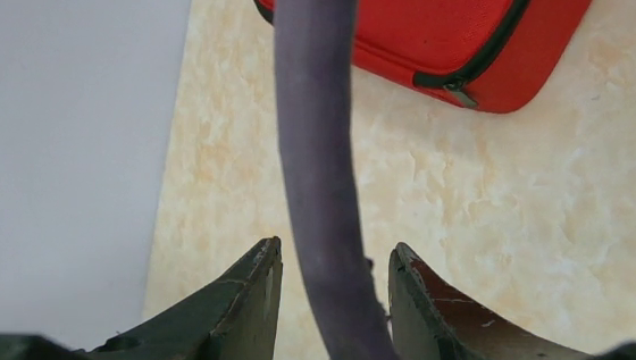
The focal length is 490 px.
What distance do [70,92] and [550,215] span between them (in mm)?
530

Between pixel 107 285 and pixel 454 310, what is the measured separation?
64.2cm

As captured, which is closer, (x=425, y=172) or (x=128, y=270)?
(x=425, y=172)

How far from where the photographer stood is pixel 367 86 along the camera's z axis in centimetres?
45.3

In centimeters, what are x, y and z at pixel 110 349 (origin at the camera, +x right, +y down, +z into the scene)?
(-3.1, 2.5, 7.3)

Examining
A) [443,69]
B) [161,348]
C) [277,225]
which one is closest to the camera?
[161,348]

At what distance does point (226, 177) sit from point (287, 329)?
194 millimetres

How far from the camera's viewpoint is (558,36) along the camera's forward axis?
0.32m

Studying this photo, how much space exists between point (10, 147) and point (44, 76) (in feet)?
0.28

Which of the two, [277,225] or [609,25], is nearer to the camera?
[609,25]

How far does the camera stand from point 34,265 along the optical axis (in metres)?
0.58

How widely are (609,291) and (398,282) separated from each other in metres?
0.25

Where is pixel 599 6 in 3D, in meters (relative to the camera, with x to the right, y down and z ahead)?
(0.189, -0.117, 0.324)

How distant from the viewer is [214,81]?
0.62m

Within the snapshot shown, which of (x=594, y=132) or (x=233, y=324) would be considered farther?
(x=594, y=132)

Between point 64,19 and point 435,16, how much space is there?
456mm

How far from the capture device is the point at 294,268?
1.611 ft

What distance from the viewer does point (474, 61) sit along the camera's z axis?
28.1 cm

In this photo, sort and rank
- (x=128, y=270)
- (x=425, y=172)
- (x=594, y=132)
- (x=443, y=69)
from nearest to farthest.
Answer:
1. (x=443, y=69)
2. (x=594, y=132)
3. (x=425, y=172)
4. (x=128, y=270)

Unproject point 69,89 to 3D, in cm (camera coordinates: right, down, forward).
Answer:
(-29.1, -10.6, 58.2)

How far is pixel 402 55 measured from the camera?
12.56 inches

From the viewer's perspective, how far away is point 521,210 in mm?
345

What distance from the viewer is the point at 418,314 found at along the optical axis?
91 mm
